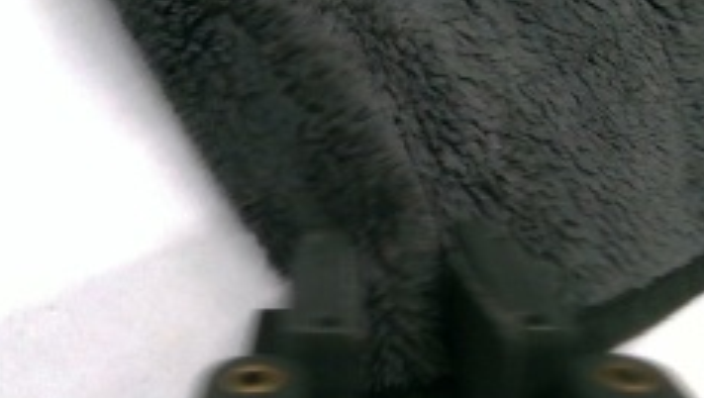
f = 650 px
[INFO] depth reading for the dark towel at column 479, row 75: 12.4 cm
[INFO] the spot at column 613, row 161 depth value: 13.1 cm
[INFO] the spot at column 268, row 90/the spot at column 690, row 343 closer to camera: the spot at column 268, row 90
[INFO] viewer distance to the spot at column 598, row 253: 12.1 cm
